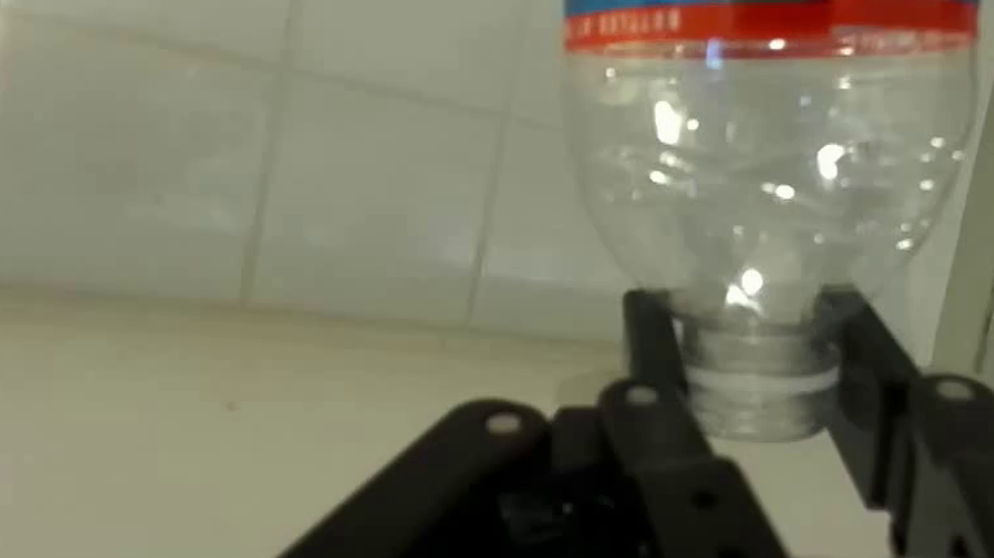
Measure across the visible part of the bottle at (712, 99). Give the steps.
Actual size ≈ 6.3 cm
Opposite edges: (564, 99), (973, 99)
Size in the image = 973 - 564 = 409 px
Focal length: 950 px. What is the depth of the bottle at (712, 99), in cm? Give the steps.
Distance = focal length * actual size / size in the image = 950 * 6.3 / 409 = 14.6 cm
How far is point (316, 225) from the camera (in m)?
0.447
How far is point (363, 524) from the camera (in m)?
0.100
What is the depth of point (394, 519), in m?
0.101
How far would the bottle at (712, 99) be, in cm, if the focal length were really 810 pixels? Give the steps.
Distance = focal length * actual size / size in the image = 810 * 6.3 / 409 = 12.5 cm
